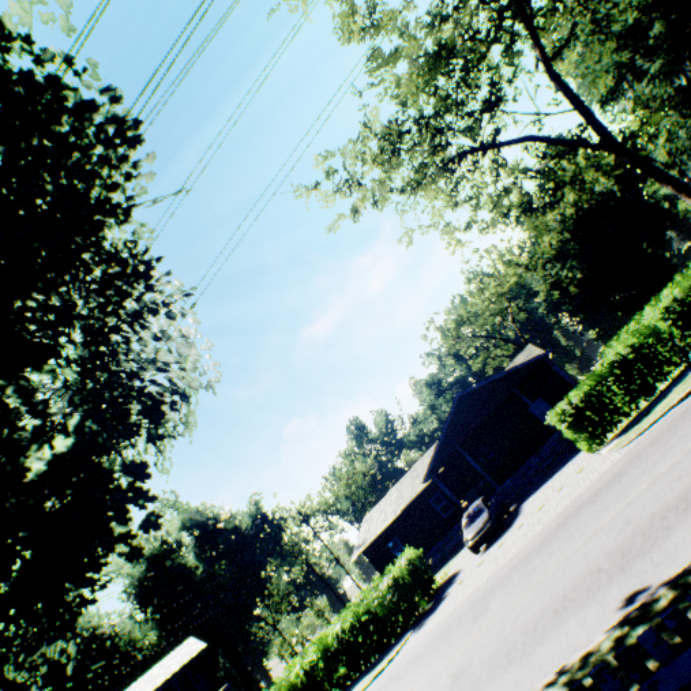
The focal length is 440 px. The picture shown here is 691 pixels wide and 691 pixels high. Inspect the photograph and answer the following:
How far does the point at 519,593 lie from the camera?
10062 millimetres

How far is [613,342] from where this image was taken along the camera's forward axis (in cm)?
4217

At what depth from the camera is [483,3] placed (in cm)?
1944

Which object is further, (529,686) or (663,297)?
(663,297)

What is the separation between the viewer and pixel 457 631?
11.8 meters

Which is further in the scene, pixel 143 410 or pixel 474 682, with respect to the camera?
pixel 143 410

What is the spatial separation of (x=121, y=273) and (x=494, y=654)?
11.2 metres

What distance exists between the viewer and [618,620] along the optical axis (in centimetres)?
545

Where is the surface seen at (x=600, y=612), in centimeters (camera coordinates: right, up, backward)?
(384, -404, -627)

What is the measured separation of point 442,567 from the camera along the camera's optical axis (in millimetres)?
27544

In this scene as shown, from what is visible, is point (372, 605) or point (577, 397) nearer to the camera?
point (577, 397)

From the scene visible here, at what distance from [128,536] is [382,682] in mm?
9773

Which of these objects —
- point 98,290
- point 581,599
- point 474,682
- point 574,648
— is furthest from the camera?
point 98,290

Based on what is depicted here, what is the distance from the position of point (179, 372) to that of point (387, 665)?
13.8m

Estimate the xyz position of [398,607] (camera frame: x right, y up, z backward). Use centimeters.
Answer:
(235, -1157, -1857)

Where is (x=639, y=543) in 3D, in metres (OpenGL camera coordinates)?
(4.99, -3.36, -7.09)

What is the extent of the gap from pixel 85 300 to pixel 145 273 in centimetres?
220

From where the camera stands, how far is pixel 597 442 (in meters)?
15.9

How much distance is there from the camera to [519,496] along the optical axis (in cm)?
2479

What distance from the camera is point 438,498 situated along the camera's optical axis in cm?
4158

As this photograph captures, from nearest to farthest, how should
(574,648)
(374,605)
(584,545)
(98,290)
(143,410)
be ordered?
1. (574,648)
2. (584,545)
3. (98,290)
4. (143,410)
5. (374,605)

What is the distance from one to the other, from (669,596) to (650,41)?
60562mm

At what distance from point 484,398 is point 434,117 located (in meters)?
15.8
